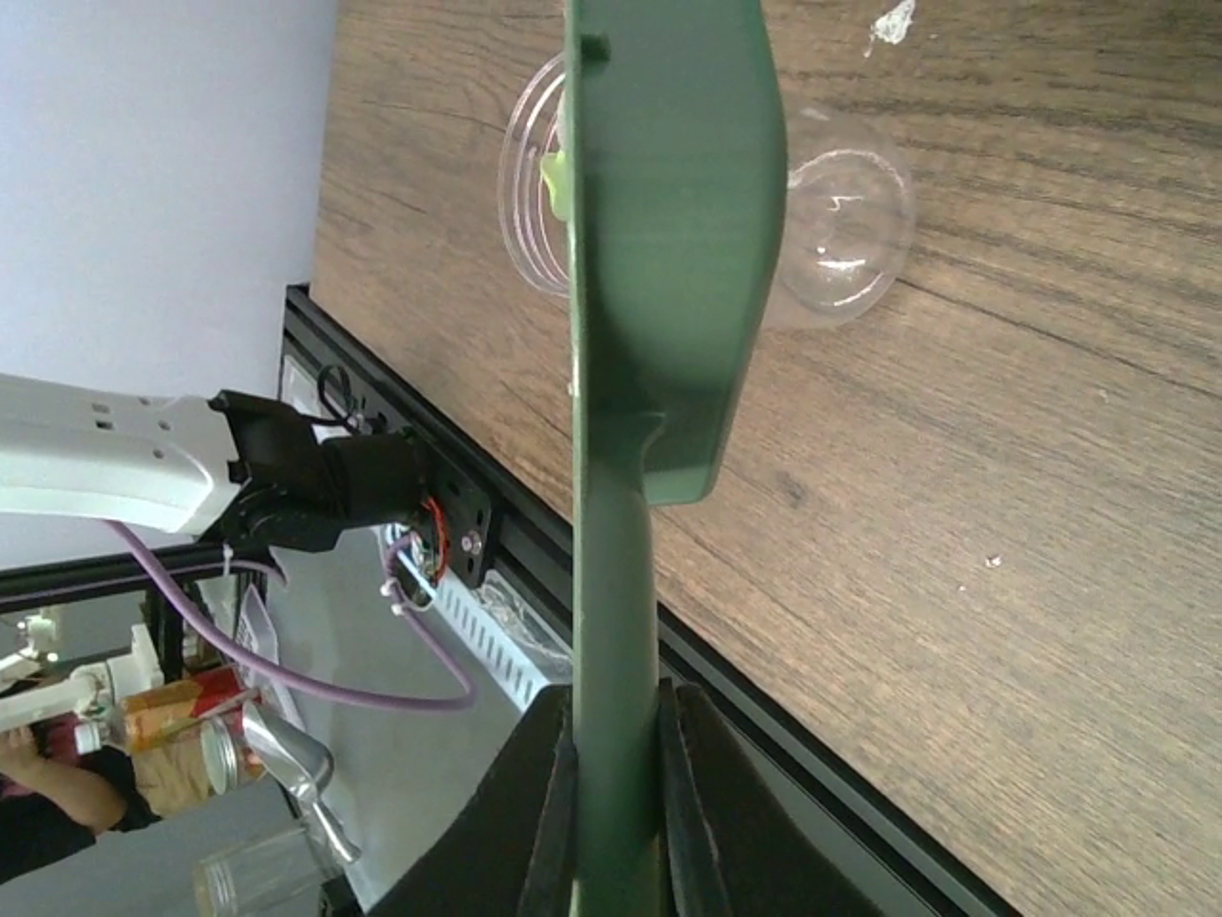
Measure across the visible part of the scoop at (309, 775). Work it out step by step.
Real size ≈ 5.4 cm
Edges: (289, 791), (332, 757)
Apparent size = √((332 − 289)² + (791 − 757)²) = 55 px
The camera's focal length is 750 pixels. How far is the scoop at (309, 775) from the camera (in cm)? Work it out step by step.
Depth = focal length × real size ÷ apparent size = 750 × 5.4 ÷ 55 = 73.6 cm
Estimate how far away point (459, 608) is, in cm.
51.0
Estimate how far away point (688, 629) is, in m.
0.356
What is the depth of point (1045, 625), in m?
0.234
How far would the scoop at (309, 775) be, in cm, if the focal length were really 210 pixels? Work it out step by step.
Depth = focal length × real size ÷ apparent size = 210 × 5.4 ÷ 55 = 20.6 cm
